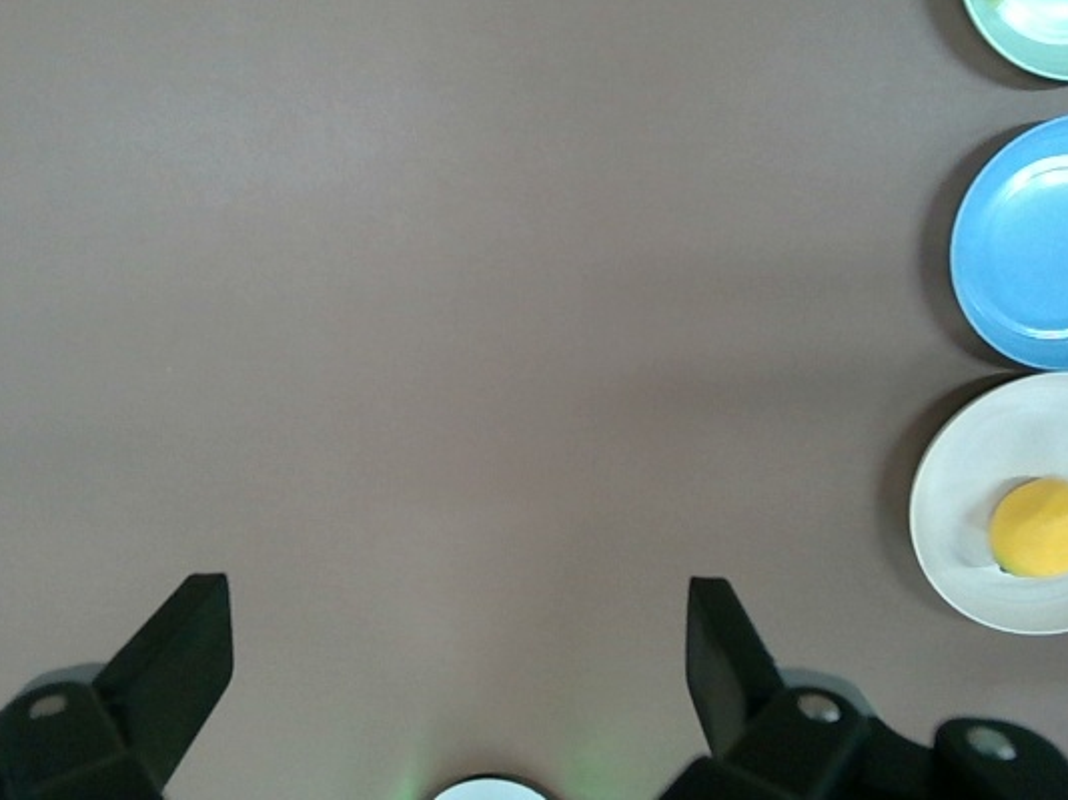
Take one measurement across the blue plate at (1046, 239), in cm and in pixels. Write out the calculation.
Real span ≈ 19.1 cm
Edges: (1045, 123), (1045, 367)
Span in pixels = 367 - 123 = 244 px
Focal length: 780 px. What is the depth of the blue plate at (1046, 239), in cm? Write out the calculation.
Depth = focal length * real span / span in pixels = 780 * 19.1 / 244 = 61.1 cm
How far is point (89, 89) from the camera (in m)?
0.61
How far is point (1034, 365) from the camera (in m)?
0.61
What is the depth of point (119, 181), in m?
0.63
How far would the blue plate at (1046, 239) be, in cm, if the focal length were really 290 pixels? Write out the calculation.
Depth = focal length * real span / span in pixels = 290 * 19.1 / 244 = 22.7 cm
